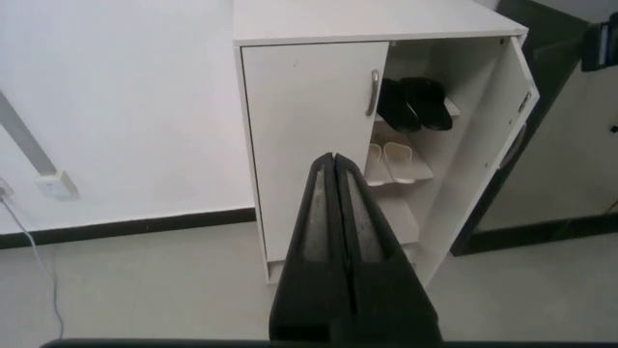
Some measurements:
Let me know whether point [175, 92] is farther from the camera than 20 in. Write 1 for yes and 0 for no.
1
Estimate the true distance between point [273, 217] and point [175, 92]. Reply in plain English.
As the crow flies, point [273, 217] to point [175, 92] is 16.8 in.
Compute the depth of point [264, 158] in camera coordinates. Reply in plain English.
The photo places point [264, 158] at a depth of 26.1 in.
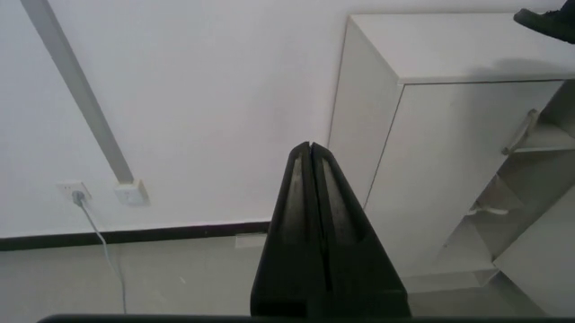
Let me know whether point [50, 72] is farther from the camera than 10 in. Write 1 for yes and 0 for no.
1
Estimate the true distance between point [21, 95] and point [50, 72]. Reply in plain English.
As the crow flies, point [21, 95] to point [50, 72] is 4.3 in.
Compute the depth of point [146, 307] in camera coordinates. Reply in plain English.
The photo places point [146, 307] at a depth of 37.4 in.
